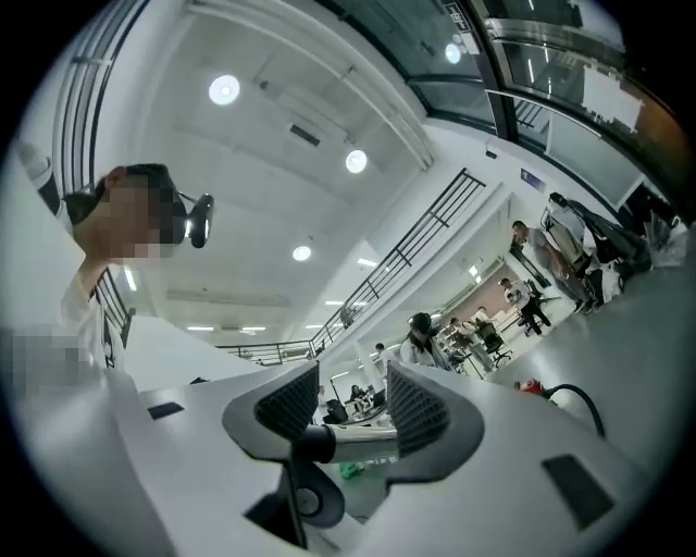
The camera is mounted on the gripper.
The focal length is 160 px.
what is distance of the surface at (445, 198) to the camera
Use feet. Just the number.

11.6

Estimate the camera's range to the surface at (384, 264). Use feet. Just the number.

15.6

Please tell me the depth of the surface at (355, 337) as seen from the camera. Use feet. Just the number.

16.1

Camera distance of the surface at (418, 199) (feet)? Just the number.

13.4

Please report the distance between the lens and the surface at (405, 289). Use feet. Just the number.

12.9

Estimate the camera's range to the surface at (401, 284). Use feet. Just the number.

12.9

